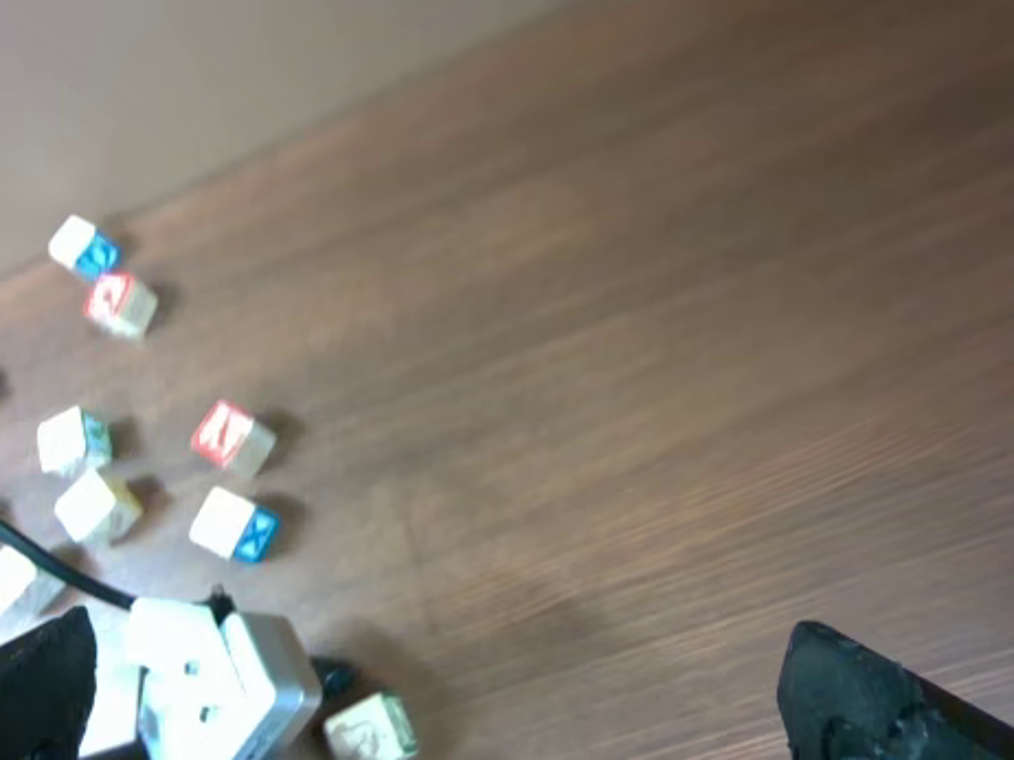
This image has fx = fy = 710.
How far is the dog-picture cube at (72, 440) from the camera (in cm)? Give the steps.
True span: about 3.9 cm
Edge pixels: (64, 411), (81, 470)
Span in the image = sqrt((81 - 64)^2 + (470 - 411)^2) = 61 px
Distance from the camera = focal length * true span / span in the image = 710 * 3.9 / 61 = 45.4 cm
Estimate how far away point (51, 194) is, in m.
0.517
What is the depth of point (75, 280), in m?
0.537
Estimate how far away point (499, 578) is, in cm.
36.7
